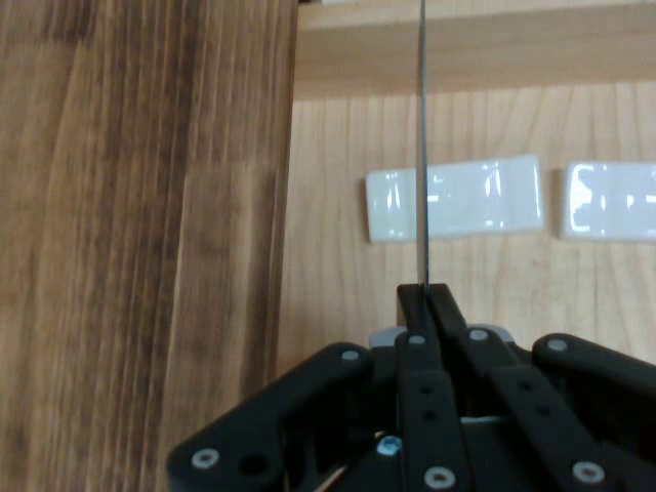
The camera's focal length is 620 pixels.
Of the spot at [240, 195] and the spot at [541, 457], the one nearer the lens is the spot at [541, 457].
Of the spot at [276, 223] and the spot at [596, 105], the one nearer the lens is the spot at [276, 223].
Of the spot at [80, 226] and the spot at [392, 333], the one nearer the lens is the spot at [392, 333].
The direct distance between the spot at [392, 333] and the spot at [80, 226] works out to 21 centimeters.
